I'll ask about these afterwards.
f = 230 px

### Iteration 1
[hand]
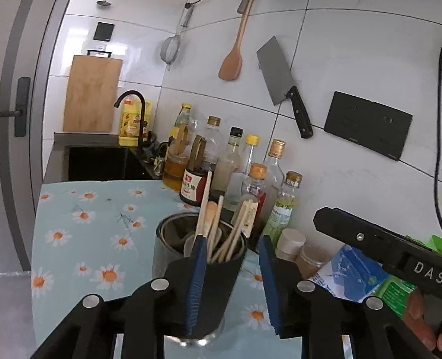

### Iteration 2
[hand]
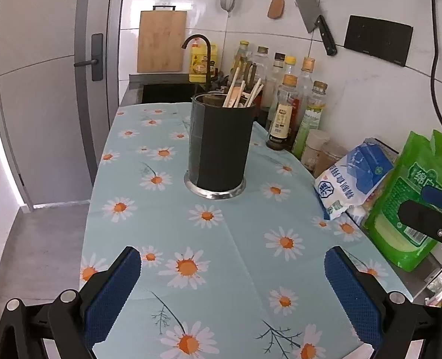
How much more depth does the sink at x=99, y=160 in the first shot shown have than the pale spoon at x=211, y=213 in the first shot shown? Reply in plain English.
Looks like 69.2 centimeters.

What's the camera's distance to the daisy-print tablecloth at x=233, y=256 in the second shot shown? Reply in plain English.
30.9 centimeters from the camera.

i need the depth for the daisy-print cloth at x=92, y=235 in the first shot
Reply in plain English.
That's 42.7 centimeters.

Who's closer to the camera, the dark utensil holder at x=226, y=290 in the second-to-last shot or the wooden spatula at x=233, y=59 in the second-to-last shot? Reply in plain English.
The dark utensil holder is nearer the lens.

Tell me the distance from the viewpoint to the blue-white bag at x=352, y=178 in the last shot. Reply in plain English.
Close to 39.7 centimeters.

